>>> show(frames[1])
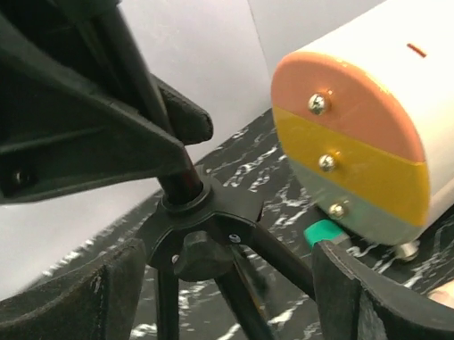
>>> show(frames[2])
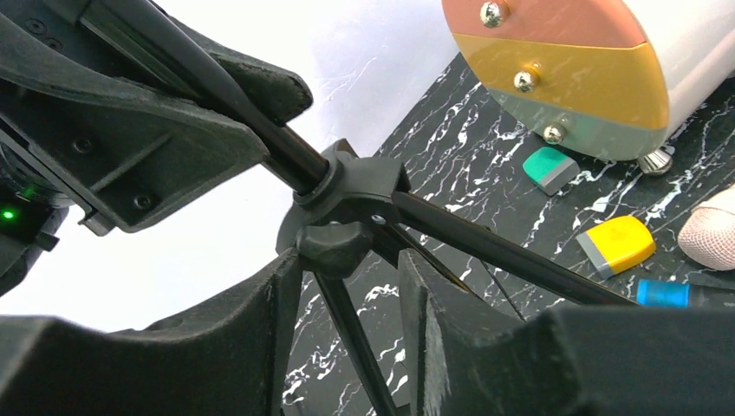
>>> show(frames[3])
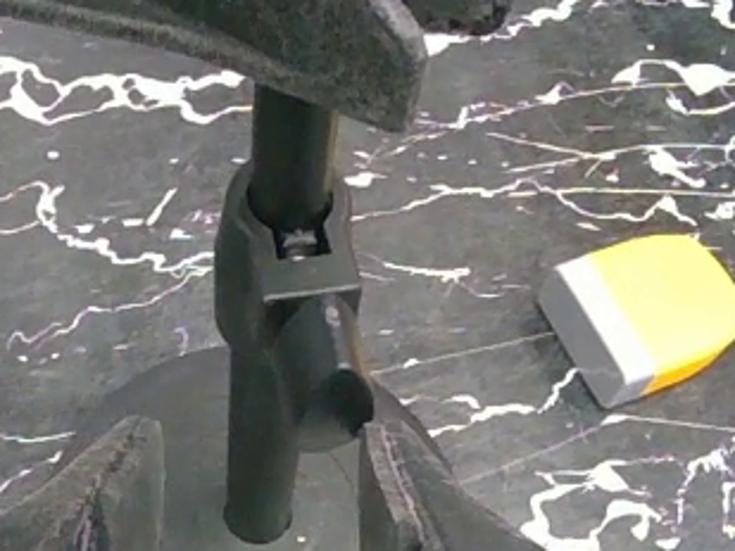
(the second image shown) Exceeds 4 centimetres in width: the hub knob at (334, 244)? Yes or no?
No.

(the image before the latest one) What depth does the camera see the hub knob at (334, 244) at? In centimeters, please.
That's 13.9 centimetres.

